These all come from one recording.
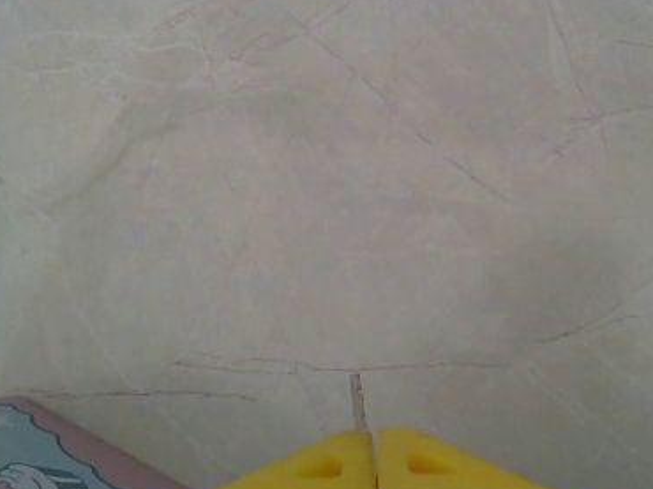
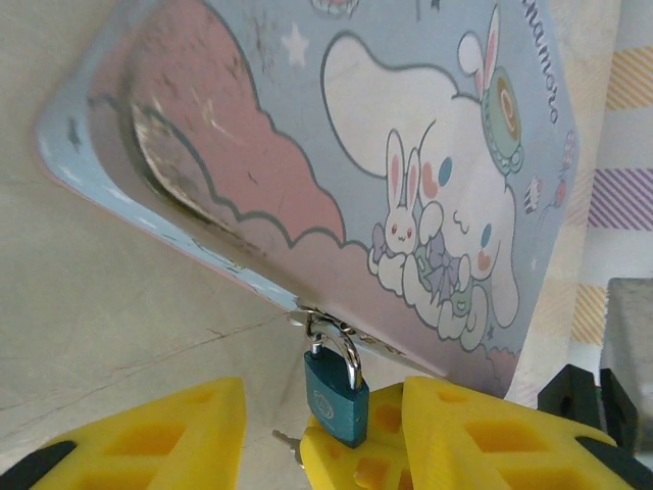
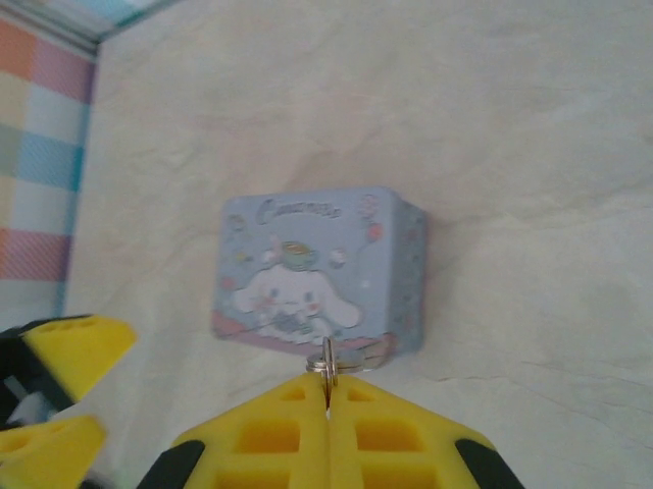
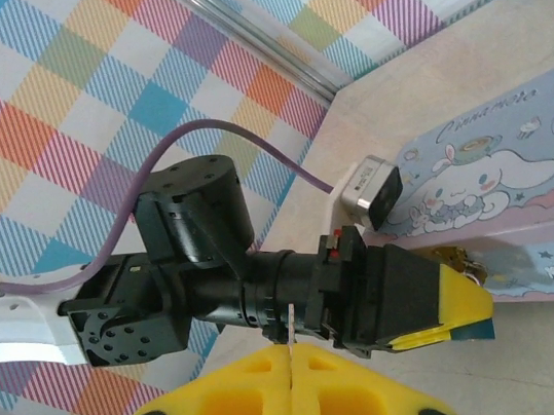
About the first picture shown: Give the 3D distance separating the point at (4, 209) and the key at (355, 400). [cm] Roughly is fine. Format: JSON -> {"estimate_cm": 10}
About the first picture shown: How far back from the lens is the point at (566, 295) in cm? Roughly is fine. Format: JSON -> {"estimate_cm": 14}
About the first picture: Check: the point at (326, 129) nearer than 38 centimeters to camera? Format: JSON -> {"estimate": true}
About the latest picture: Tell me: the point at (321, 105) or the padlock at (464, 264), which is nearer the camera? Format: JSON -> {"estimate": "padlock at (464, 264)"}
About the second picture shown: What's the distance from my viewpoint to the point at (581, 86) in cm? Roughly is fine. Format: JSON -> {"estimate_cm": 45}
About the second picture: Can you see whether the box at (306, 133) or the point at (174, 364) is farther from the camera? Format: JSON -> {"estimate": "point at (174, 364)"}
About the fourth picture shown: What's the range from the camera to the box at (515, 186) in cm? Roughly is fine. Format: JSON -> {"estimate_cm": 22}
